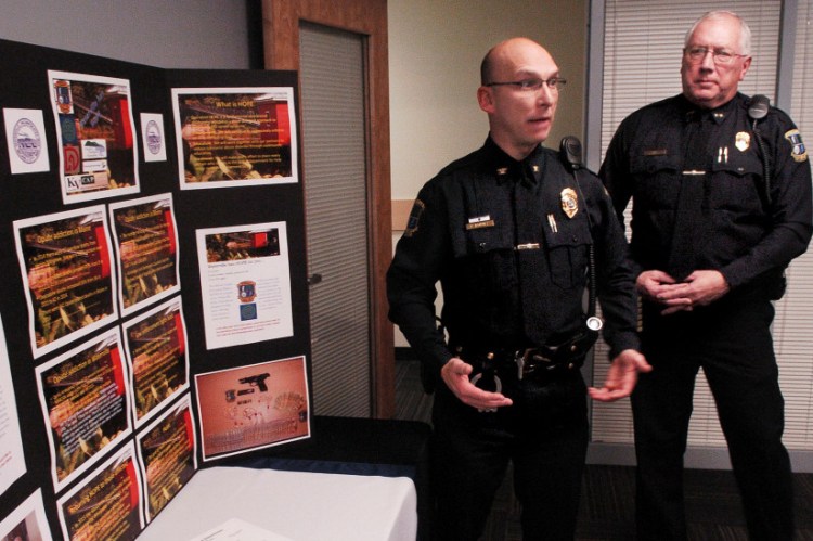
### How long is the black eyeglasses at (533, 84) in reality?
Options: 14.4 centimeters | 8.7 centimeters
14.4 centimeters

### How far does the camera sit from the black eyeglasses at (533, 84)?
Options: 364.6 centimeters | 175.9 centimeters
175.9 centimeters

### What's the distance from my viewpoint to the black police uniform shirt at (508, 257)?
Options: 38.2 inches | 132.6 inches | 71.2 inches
71.2 inches

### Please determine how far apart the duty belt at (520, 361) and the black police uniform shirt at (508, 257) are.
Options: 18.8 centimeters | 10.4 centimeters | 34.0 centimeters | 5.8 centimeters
18.8 centimeters

